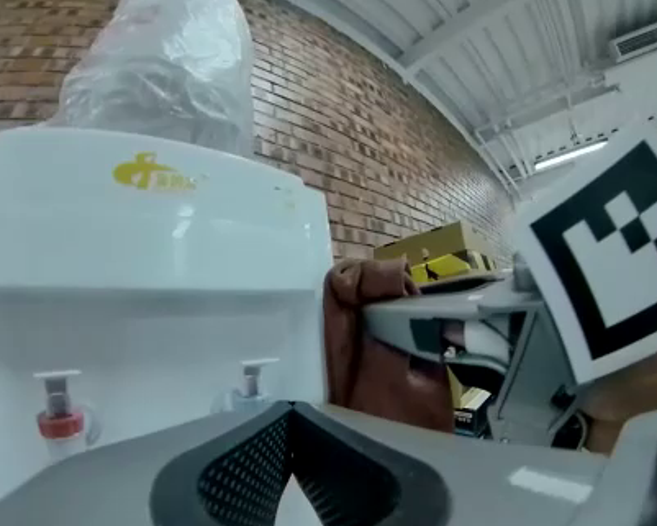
The range from the camera to point <235, 230> is 160 millimetres.
Going straight from point <102, 321> to point <300, 128> covers 900 millimetres.
The range from the camera to point <413, 318> is 136 millimetres.
In camera coordinates, point <125, 131> has a depth of 165 millimetres.
